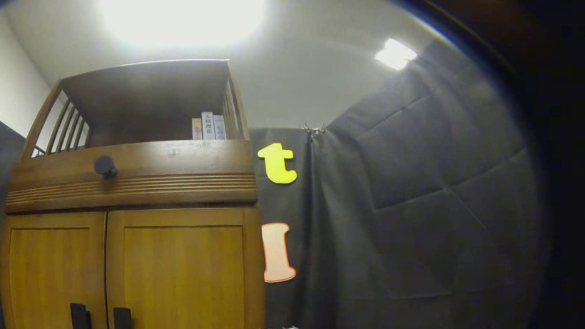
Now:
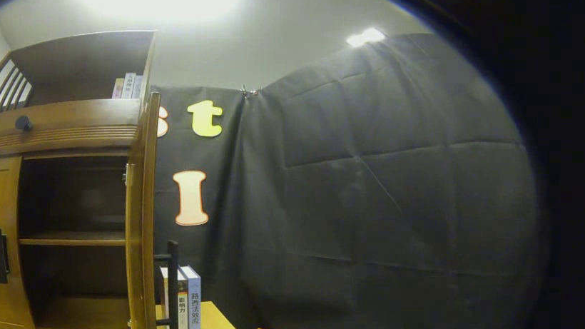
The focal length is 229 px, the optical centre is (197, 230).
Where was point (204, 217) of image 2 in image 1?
[291, 271]
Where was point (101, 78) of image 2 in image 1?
[175, 117]
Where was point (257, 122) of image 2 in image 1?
[333, 162]
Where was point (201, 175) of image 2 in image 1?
[284, 227]
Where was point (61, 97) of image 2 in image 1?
[129, 142]
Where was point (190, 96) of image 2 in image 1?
[255, 141]
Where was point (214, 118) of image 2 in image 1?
[286, 162]
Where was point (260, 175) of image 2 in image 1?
[348, 219]
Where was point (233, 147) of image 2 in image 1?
[310, 192]
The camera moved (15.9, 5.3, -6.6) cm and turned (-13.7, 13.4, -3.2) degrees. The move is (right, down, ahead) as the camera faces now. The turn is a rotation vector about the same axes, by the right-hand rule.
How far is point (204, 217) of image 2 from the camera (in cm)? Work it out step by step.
Match in image 1: (291, 271)
Lens distortion: too large to triangulate
Depth ≈ 120.4 cm
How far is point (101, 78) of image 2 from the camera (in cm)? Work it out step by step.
Match in image 1: (175, 117)
Lens distortion: too large to triangulate
Depth ≈ 67.9 cm
